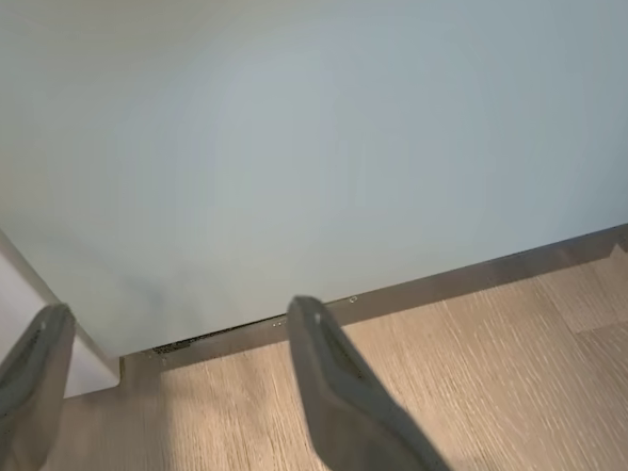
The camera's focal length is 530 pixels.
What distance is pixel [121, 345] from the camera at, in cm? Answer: Roughly 38.0cm
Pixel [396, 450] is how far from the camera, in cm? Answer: Roughly 7.9cm
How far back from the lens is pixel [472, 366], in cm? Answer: Roughly 47.7cm
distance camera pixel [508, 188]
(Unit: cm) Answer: Roughly 36.9cm
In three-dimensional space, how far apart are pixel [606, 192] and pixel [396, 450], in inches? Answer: Roughly 15.1in
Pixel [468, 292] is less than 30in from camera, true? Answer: Yes
